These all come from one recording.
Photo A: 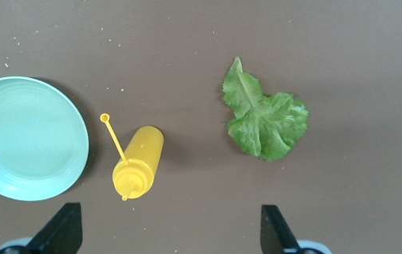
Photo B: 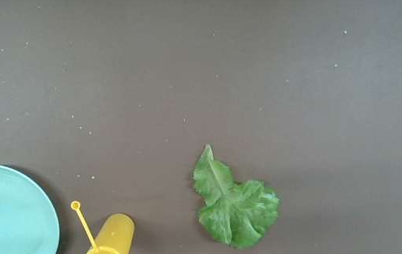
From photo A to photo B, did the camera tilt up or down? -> up
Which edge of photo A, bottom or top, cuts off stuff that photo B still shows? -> top
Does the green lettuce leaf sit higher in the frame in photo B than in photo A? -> no
